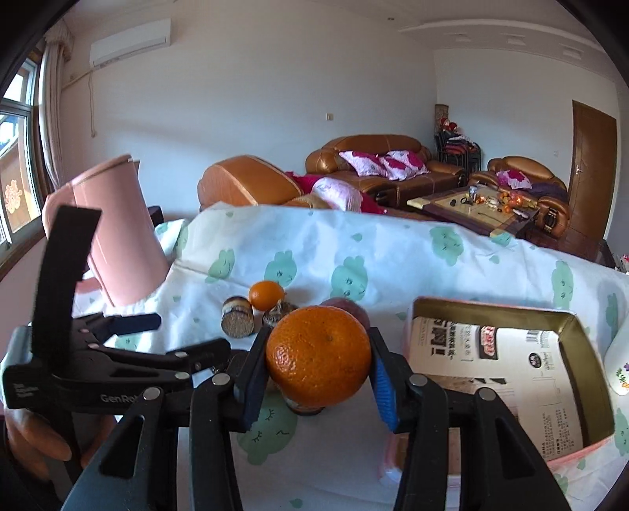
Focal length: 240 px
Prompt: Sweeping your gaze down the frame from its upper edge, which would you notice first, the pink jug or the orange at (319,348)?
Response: the pink jug

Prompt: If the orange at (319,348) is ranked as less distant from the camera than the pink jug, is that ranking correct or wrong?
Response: correct

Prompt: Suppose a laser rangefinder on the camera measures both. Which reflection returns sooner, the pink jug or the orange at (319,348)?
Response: the orange

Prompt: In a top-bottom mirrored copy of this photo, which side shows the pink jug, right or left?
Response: left

